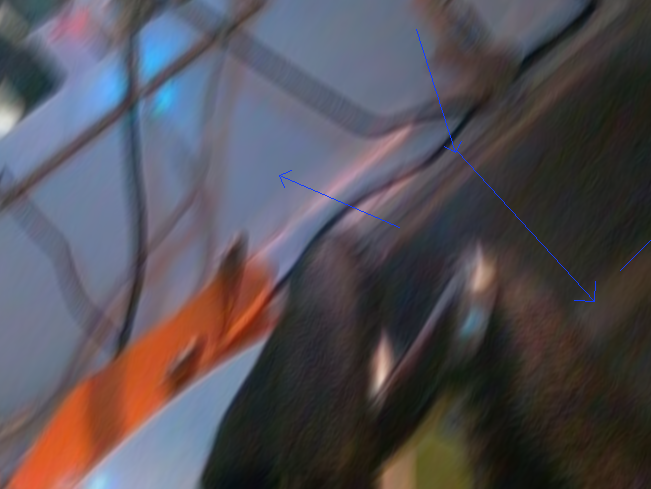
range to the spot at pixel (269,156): 52.8 cm
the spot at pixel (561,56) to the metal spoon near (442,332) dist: 54.2 cm
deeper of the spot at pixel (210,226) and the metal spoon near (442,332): the spot at pixel (210,226)
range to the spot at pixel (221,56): 51.2 cm
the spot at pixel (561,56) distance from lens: 55.4 cm
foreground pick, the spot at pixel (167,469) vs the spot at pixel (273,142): the spot at pixel (167,469)
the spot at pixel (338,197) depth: 54.3 cm
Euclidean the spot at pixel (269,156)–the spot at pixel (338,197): 6.8 cm
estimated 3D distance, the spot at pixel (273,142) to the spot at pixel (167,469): 33.4 cm
